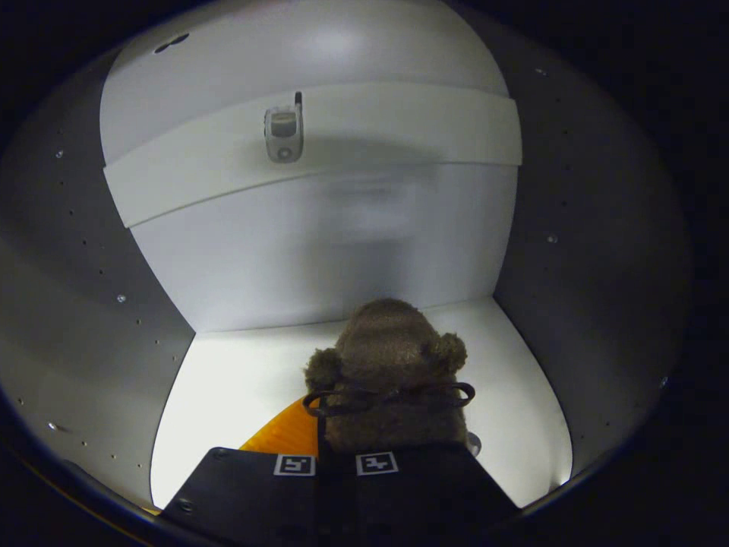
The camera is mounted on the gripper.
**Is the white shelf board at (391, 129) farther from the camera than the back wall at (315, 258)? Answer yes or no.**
No

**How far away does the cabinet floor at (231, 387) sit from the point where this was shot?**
16.9 centimetres

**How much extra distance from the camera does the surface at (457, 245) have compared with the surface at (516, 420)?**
6.9 centimetres

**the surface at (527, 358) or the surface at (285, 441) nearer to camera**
The surface at (285, 441)

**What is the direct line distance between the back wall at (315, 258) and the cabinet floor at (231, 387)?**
14.7 centimetres

